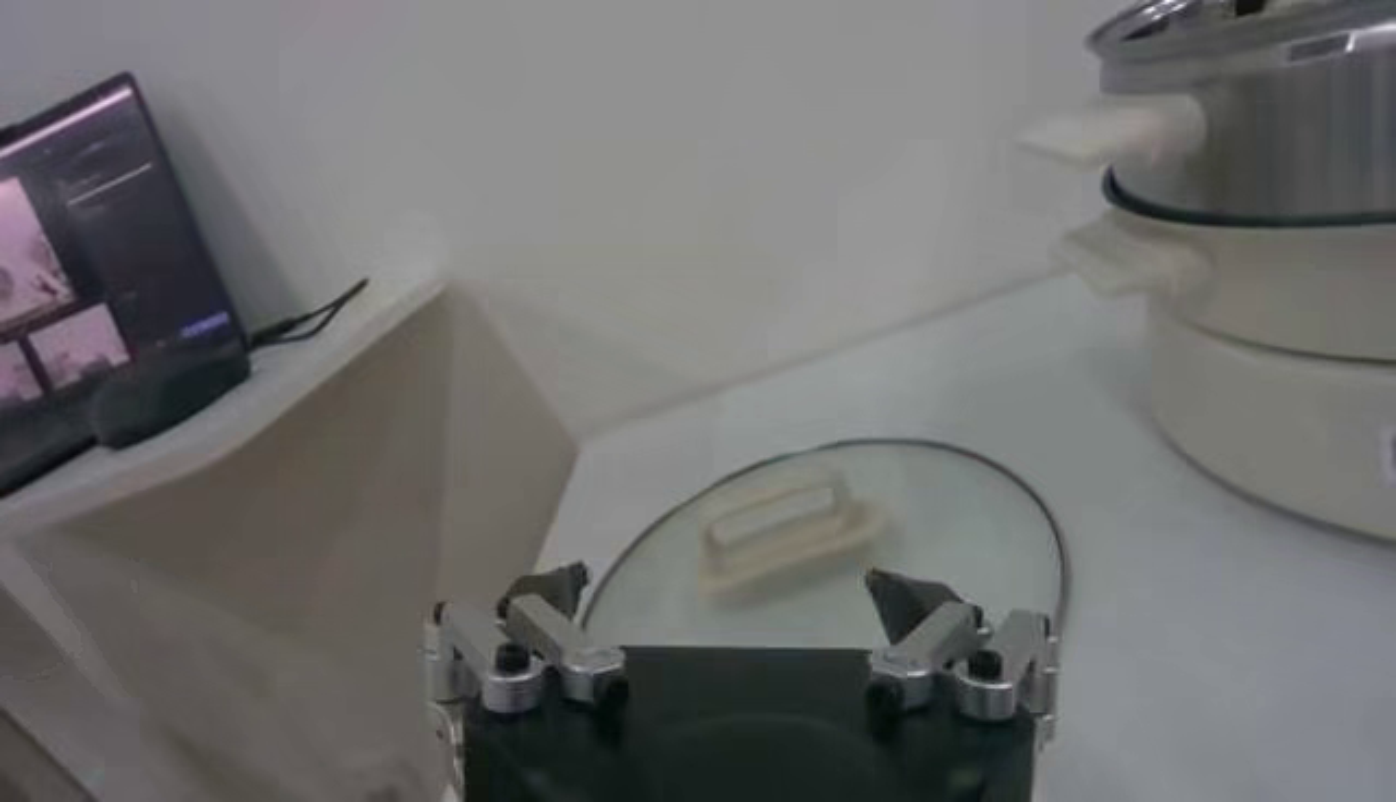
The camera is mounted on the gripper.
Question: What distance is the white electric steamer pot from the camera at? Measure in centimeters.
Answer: 25.6

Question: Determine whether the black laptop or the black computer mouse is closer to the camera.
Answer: black computer mouse

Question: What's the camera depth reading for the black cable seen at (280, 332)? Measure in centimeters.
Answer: 65.2

